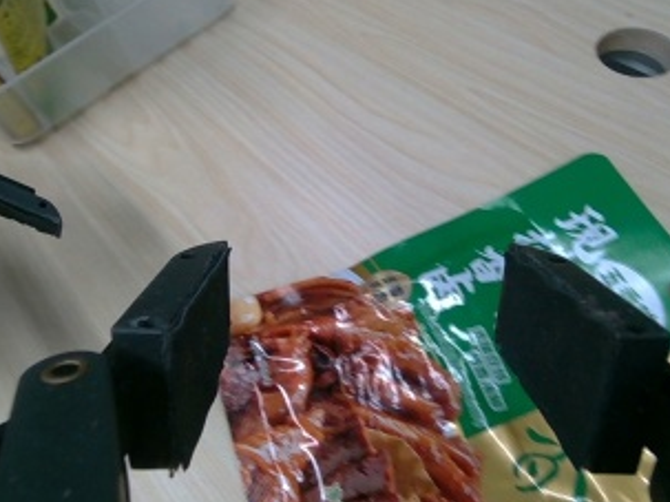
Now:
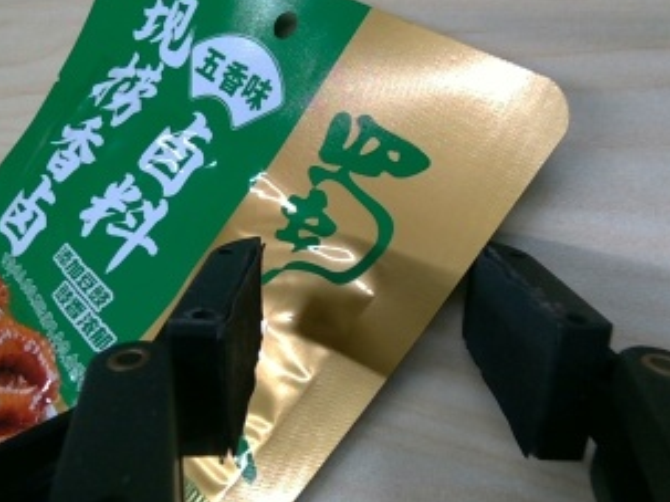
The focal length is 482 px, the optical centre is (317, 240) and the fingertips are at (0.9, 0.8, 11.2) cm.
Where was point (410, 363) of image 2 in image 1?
out of view
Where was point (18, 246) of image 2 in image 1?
[436, 304]
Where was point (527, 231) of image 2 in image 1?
out of view
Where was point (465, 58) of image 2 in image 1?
out of view
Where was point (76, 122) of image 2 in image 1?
[497, 248]
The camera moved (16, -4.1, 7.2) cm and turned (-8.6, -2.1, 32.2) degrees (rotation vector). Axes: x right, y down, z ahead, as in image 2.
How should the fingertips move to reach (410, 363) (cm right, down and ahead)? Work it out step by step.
Match in image 1: out of view, so can't triangulate
Depth: about 11.1 cm
Right of the camera = (x - centre x) * depth / focal length = (410 - 317) * 11.1 / 482 = 2.1 cm
Down from the camera = (y - centre y) * depth / focal length = (363 - 240) * 11.1 / 482 = 2.8 cm
Offset = (right, down, depth) - fingertips = (2.1, 2.8, 11.1) - (0.9, 0.8, 11.2) = (1.2, 2.0, -0.1) cm
Between the fingers? no
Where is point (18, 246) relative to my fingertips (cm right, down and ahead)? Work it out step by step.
Match in image 1: (436, 304)
Lens distortion: small
With the camera's turn undone = (436, 304) rotated by (8.6, 2.1, -32.2) degrees = (450, 156)
Disparity in x = 450 - 18 = 432 px
Pixels from centre = 450 - 317 = 133 px
Depth = (focal length * move right - pixels from centre * move ahead) / disparity = (482 * 16 - 133 * 7.2) / 432 = (7712 - 957.6) / 432 = 6754.4 / 432 = 15.6 cm
Right of the camera = (x - centre x) * depth / focal length = (18 - 317) * 15.6 / 482 = -9.7 cm
Down from the camera = (y - centre y) * depth / focal length = (246 - 240) * 15.6 / 482 = 0.2 cm
Offset = (right, down, depth) - fingertips = (-9.7, 0.2, 15.6) - (0.9, 0.8, 11.2) = (-10.6, -0.6, 4.4) cm
Between the fingers? no
